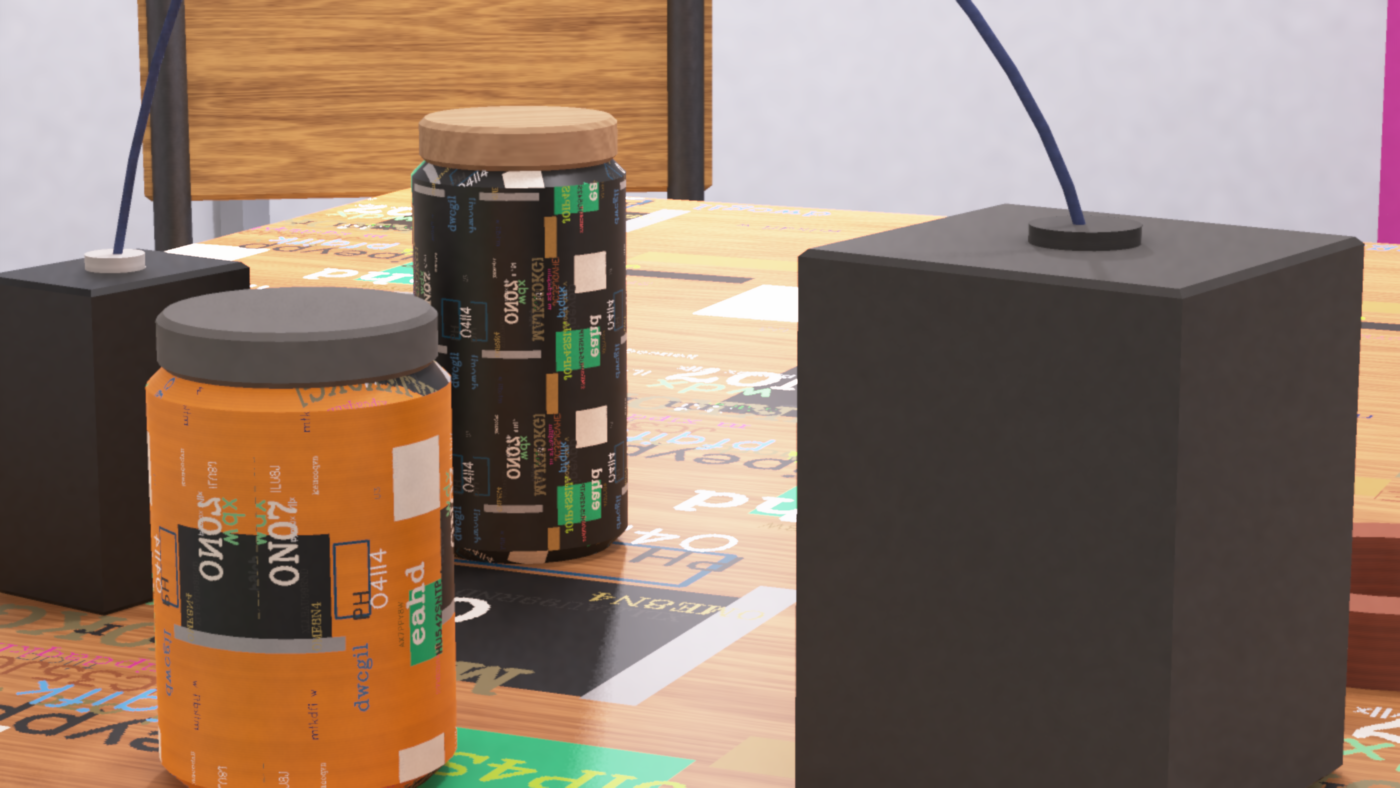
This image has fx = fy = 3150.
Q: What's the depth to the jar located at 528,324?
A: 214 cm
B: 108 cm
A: B: 108 cm
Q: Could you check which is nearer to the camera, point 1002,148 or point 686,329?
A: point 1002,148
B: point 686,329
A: B: point 686,329
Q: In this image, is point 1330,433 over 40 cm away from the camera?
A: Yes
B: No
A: A: Yes
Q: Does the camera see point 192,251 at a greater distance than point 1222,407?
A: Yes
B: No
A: A: Yes
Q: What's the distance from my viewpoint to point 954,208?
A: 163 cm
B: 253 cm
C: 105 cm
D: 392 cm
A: D: 392 cm
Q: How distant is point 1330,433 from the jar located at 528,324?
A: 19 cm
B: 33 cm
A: B: 33 cm
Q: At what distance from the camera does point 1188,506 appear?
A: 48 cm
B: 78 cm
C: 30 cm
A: B: 78 cm
